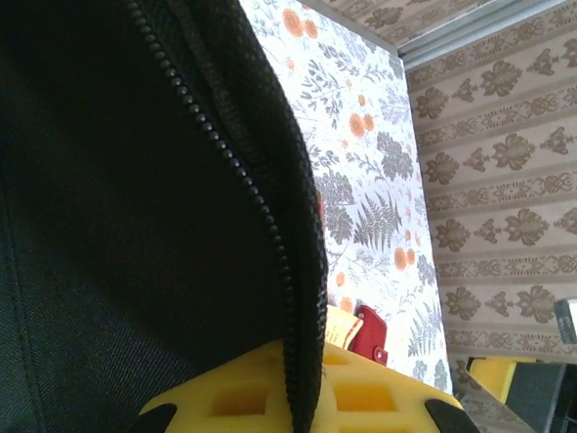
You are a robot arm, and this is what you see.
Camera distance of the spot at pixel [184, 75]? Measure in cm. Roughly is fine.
Approx. 7 centimetres
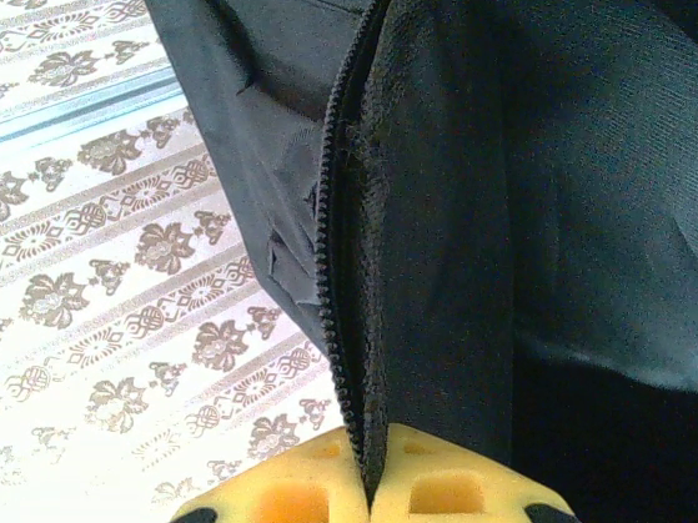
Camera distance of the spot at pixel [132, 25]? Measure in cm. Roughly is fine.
Approx. 50 centimetres
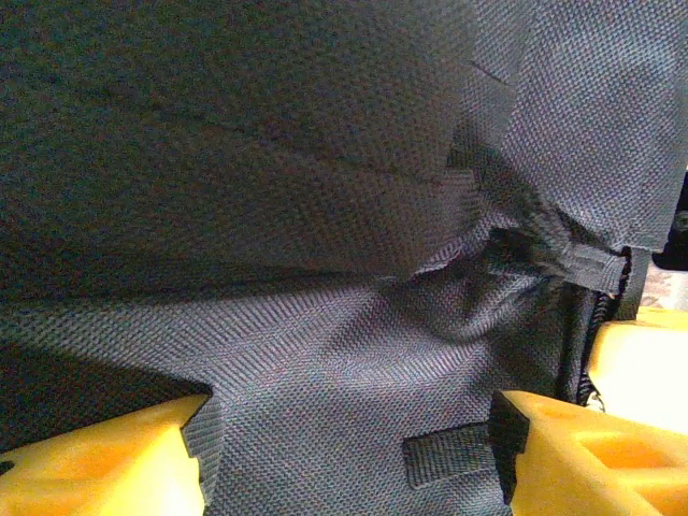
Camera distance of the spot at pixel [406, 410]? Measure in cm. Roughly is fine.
Approx. 11 centimetres
